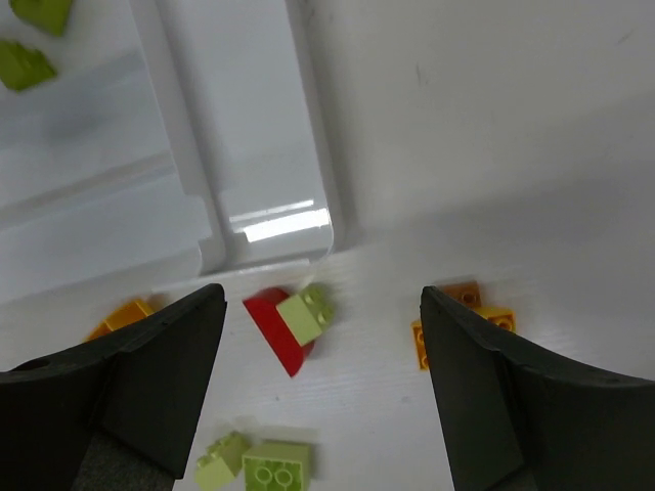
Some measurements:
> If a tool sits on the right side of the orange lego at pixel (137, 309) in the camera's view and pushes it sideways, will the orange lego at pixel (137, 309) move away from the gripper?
Yes.
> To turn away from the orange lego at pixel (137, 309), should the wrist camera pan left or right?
Right.
